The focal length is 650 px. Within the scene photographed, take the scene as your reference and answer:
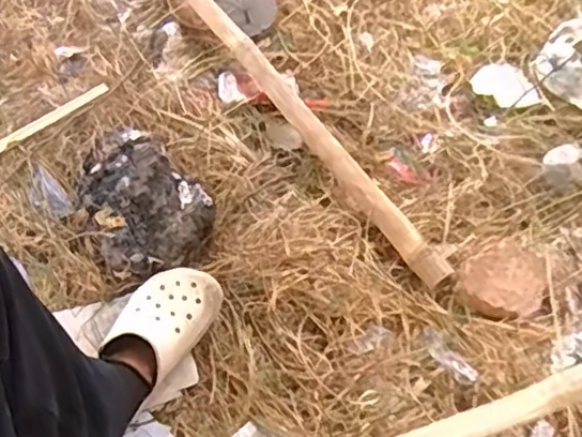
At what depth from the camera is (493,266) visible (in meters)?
0.913

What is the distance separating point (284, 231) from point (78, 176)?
1.116 feet

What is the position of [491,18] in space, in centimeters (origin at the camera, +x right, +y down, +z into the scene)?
(32.9, -34.4, 121.4)

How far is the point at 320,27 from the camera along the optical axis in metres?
1.207

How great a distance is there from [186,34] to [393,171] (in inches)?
17.56

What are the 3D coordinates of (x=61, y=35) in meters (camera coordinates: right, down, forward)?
(-0.431, -0.345, 1.151)

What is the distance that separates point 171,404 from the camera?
0.813 m

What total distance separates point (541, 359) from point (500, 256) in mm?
133

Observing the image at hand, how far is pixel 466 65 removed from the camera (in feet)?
3.862

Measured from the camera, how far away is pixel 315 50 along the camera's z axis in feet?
3.865

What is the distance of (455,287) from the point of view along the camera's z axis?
90.1 centimetres

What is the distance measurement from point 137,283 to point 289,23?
23.68 inches

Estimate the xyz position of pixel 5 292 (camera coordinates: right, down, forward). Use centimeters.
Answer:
(-23.1, 6.1, 49.0)

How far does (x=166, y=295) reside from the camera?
32.71 inches

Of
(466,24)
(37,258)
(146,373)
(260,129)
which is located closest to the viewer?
(146,373)

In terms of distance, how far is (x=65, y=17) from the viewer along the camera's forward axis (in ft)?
3.796

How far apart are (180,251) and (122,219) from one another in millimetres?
95

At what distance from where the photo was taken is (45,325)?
1.854 ft

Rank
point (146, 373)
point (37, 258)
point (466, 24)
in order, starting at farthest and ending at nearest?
1. point (466, 24)
2. point (37, 258)
3. point (146, 373)

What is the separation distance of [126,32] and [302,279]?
60.0cm

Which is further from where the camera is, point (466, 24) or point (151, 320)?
point (466, 24)

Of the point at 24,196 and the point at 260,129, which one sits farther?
the point at 260,129

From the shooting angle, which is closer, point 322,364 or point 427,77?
point 322,364
